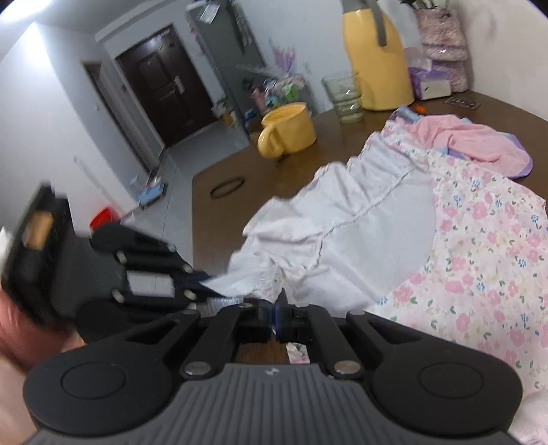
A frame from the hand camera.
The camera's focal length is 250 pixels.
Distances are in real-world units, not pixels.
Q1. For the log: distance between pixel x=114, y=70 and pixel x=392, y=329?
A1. 4.85 m

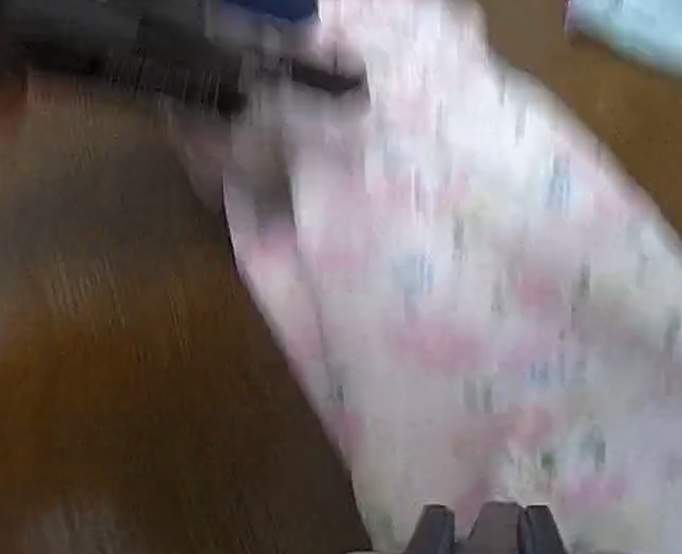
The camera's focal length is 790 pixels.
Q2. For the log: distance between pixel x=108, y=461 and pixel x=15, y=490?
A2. 0.03 m

